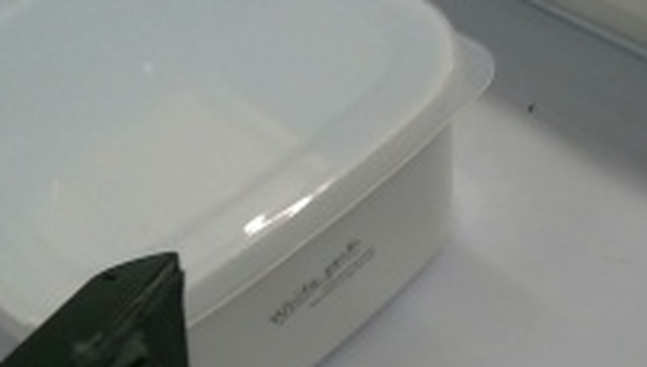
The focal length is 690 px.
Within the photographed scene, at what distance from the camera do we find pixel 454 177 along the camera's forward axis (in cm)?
21.0

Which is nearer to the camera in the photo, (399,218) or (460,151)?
(399,218)

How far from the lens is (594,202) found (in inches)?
7.61

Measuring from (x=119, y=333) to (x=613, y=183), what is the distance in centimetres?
16.2

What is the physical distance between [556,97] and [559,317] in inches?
3.21

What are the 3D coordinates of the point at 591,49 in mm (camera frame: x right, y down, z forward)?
(91, -45, 234)

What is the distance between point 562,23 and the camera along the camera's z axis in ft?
0.805

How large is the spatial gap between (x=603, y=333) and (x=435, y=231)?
51 mm

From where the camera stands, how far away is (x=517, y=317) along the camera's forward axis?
0.574 feet

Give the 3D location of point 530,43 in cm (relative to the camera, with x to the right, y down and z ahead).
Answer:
(7.3, -4.9, 24.3)

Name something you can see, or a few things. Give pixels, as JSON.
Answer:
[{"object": "container", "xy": [186, 145]}]

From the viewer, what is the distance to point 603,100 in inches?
8.58

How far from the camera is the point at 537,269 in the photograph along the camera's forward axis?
183mm

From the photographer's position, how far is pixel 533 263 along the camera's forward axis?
184mm

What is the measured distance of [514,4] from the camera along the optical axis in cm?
25.7

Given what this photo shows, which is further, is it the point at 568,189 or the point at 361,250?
the point at 568,189

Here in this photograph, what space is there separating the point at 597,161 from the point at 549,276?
0.044 m

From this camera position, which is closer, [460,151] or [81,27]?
[81,27]
